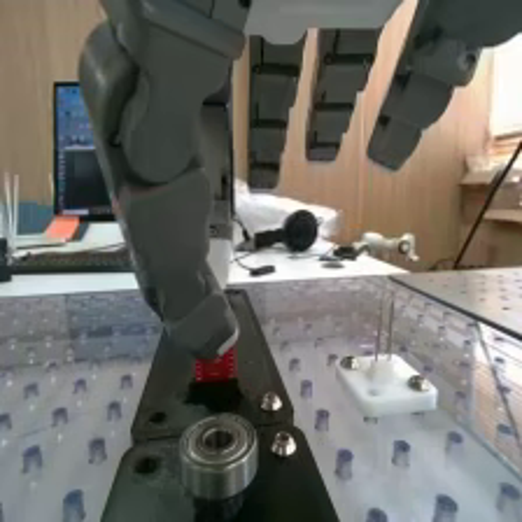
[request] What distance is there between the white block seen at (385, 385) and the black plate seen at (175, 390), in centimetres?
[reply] Approx. 10 centimetres.
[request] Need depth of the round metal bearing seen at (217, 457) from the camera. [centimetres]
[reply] Approx. 9 centimetres.
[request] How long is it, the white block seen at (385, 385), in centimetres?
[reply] Approx. 4 centimetres.
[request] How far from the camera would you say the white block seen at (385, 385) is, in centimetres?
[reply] Approx. 16 centimetres.
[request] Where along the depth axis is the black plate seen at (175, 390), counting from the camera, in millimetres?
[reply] Approx. 154 millimetres.
